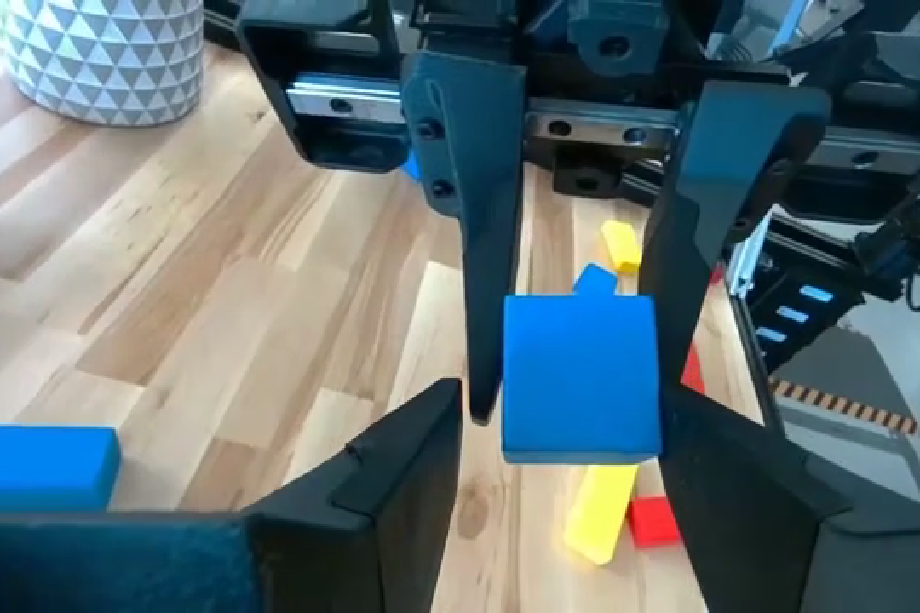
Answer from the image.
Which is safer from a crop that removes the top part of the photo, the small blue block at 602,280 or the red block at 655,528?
the red block
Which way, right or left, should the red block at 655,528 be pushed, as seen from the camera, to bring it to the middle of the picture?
left
